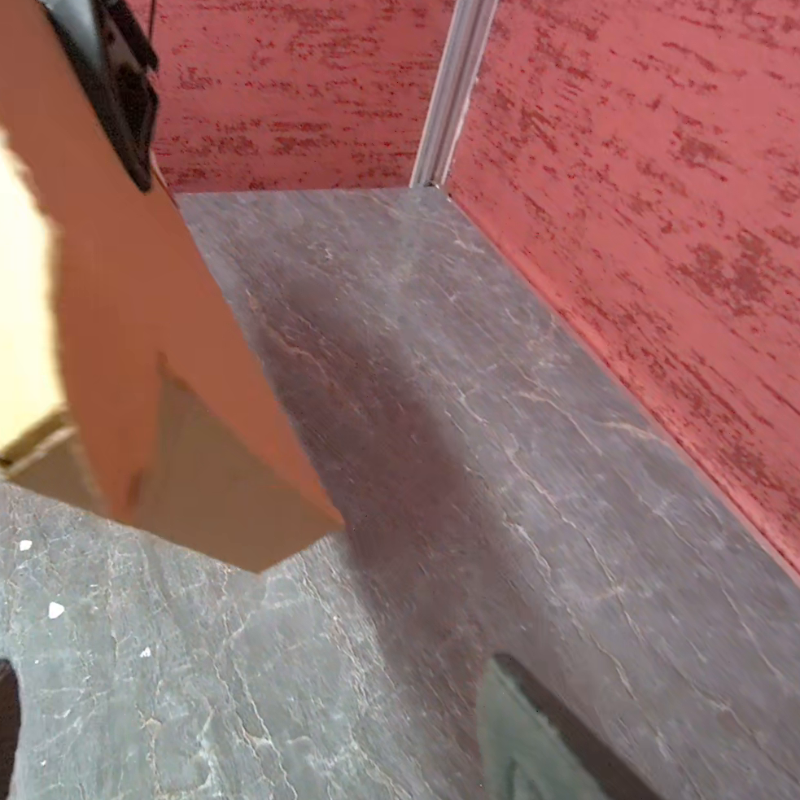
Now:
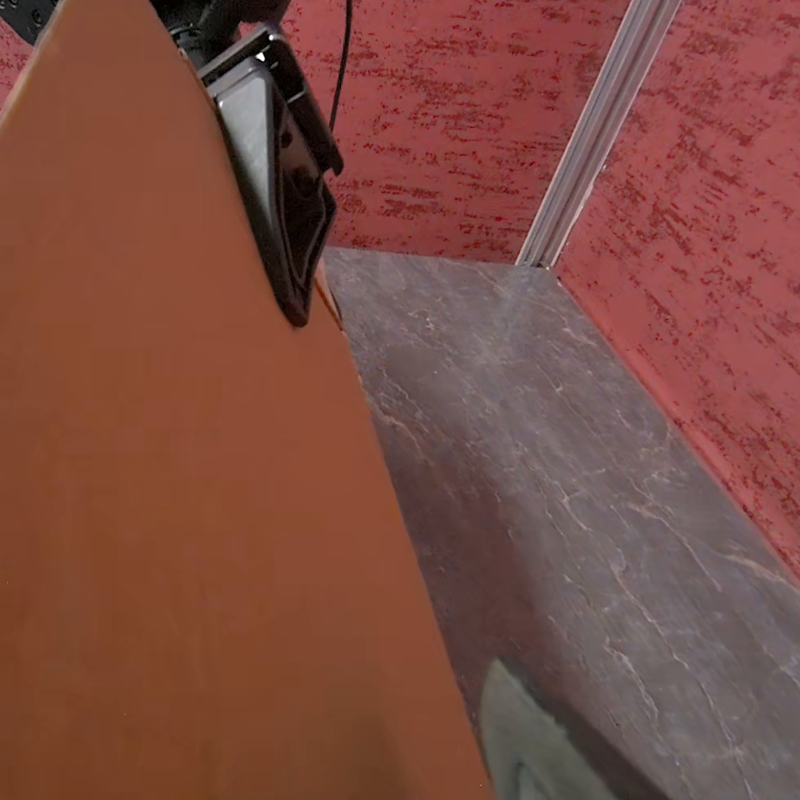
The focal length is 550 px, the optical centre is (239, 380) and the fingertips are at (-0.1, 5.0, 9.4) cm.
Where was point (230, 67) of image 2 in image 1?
out of view
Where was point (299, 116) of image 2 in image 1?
[119, 19]
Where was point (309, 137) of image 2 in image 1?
[128, 37]
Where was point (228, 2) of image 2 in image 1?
out of view
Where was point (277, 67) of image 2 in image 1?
out of view
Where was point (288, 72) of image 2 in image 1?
out of view
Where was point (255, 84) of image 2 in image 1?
out of view
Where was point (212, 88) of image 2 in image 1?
out of view
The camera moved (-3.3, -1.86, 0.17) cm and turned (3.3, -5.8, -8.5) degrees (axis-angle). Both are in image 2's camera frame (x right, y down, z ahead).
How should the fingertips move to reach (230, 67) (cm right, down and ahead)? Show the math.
Match in image 1: out of view, so can't triangulate
Depth by eye ≈ 20.5 cm
Right of the camera ≈ -0.3 cm
Down from the camera ≈ -10.9 cm
Offset = (right, down, depth) − fingertips = (-0.3, -10.9, 20.5) − (-0.1, 5.0, 9.4) = (-0.2, -15.9, 11.1) cm
If I closed now, would that point be between the fingertips? no
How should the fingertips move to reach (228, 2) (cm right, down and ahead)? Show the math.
Match in image 1: out of view, so can't triangulate
Depth by eye ≈ 24.3 cm
Right of the camera ≈ -0.5 cm
Down from the camera ≈ -15.7 cm
Offset = (right, down, depth) − fingertips = (-0.5, -15.7, 24.3) − (-0.1, 5.0, 9.4) = (-0.4, -20.7, 14.9) cm
If I closed now, would that point be between the fingertips? no
